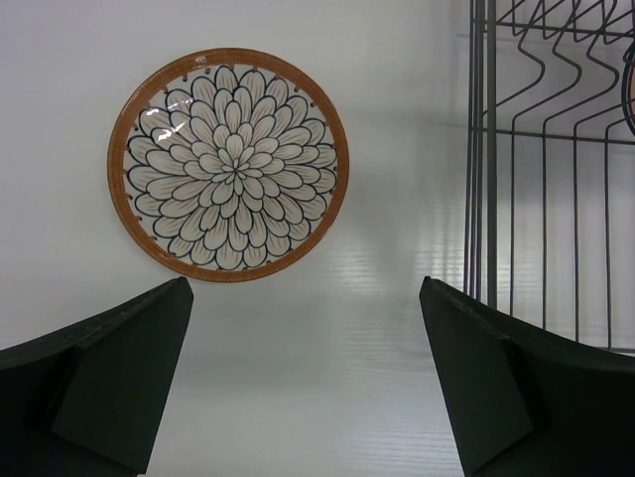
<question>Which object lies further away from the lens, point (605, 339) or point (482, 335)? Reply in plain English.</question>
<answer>Measured from the camera, the farther of point (605, 339) and point (482, 335) is point (605, 339).</answer>
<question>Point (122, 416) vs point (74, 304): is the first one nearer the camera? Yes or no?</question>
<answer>Yes</answer>
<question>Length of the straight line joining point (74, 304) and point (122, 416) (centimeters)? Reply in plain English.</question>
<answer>The actual distance between point (74, 304) and point (122, 416) is close to 29.0 centimeters.</answer>
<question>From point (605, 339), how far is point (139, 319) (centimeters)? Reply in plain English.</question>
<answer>Point (605, 339) and point (139, 319) sit about 40.9 centimeters from each other.</answer>
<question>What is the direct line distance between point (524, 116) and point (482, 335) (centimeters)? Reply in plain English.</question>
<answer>Measured point to point, point (524, 116) and point (482, 335) are 35.6 centimeters apart.</answer>
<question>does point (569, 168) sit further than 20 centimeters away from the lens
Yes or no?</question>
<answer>Yes</answer>
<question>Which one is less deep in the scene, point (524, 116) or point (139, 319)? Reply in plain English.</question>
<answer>Looking at point (524, 116) and point (139, 319), what sits nearer the lens is point (139, 319).</answer>
